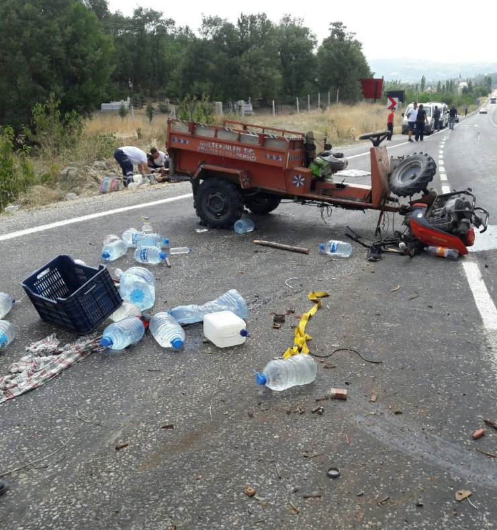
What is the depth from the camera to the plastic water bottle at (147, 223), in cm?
791.6
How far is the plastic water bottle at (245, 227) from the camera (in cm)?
798.8
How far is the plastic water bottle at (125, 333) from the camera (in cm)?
437.9
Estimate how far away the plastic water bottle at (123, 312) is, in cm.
477.0
